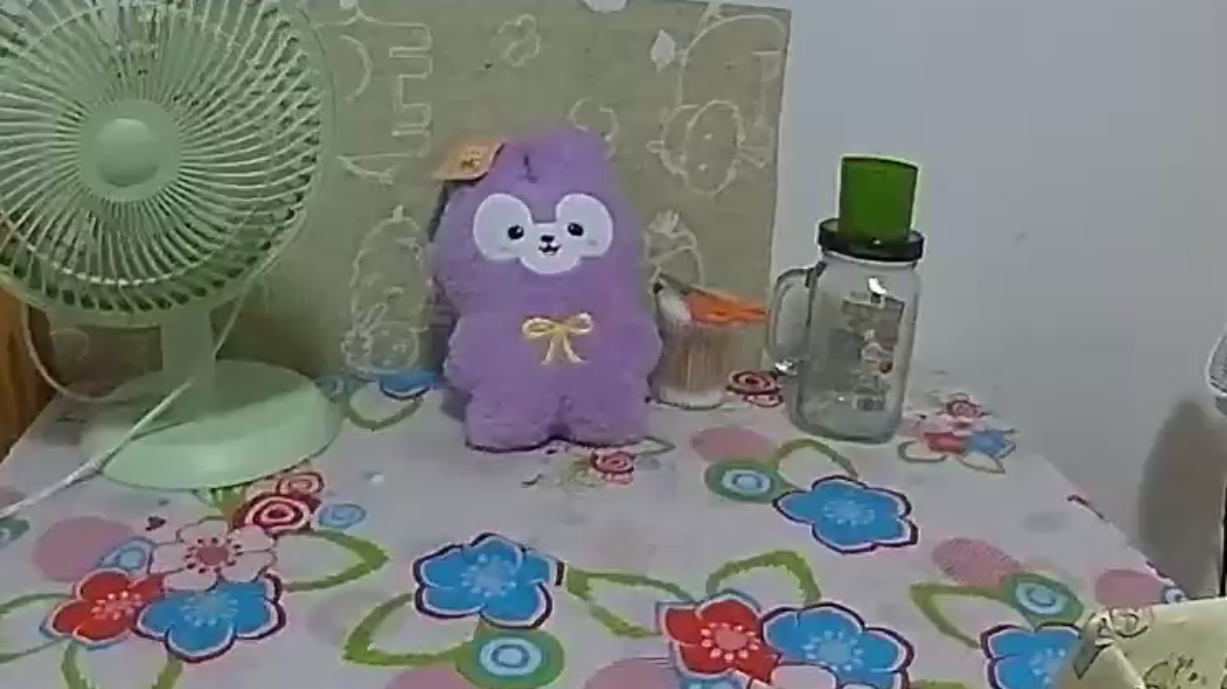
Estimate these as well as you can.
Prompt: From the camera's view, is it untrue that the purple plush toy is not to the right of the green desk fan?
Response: yes

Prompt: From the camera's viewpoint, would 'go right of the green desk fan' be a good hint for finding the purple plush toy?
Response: yes

